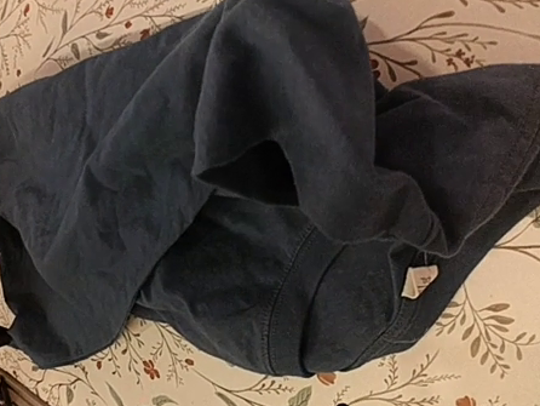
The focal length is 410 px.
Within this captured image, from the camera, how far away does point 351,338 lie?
0.624ft

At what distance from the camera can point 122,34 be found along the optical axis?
0.286 m

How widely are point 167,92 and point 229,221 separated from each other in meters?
0.078

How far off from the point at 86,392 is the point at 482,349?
0.367 meters

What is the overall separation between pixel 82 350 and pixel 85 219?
16.5 centimetres

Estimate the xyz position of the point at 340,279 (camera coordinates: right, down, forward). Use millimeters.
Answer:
(35, 37, 197)

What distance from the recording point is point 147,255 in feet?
0.791

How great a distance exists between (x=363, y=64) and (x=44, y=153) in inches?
10.41

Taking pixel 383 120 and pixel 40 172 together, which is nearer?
pixel 383 120

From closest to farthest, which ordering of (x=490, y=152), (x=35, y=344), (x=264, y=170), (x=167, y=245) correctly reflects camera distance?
1. (x=490, y=152)
2. (x=264, y=170)
3. (x=167, y=245)
4. (x=35, y=344)

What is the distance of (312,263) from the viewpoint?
0.205m

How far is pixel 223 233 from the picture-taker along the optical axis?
0.746 feet

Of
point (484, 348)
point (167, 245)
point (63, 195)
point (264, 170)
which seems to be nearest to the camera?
point (264, 170)

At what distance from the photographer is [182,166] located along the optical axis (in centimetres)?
22.8

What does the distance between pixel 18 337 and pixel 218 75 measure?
0.378 metres

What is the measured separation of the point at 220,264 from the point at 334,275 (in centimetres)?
6.3

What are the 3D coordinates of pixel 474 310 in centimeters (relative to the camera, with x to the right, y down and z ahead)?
(9.8, 5.0, 17.7)

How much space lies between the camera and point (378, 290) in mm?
187

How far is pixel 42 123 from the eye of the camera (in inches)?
11.47

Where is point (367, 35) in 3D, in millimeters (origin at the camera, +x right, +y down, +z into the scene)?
(50, -84, 194)

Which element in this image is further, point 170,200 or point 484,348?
point 170,200

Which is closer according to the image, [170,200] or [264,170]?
[264,170]

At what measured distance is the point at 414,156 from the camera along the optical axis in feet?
0.472
